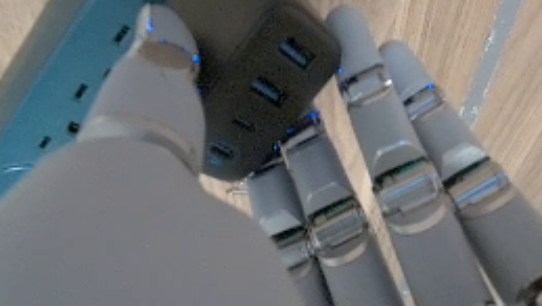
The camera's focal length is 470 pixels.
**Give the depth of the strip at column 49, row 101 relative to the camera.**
about 7.4 in

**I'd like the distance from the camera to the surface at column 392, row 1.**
about 10.1 in

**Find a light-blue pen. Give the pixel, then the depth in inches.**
I don't see the light-blue pen anywhere in the frame.

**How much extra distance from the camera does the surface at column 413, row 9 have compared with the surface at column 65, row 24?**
about 3.4 in

